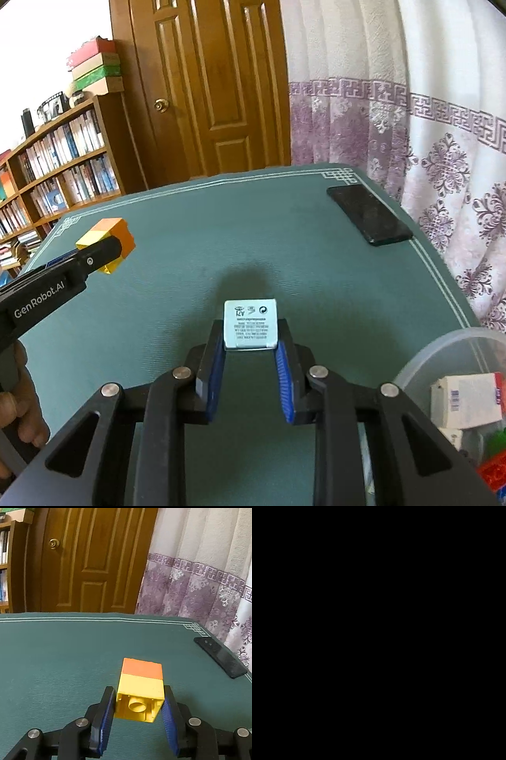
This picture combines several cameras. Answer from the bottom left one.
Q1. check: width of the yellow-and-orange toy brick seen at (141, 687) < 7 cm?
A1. Yes

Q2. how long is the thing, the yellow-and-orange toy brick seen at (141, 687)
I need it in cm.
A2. 4.8 cm

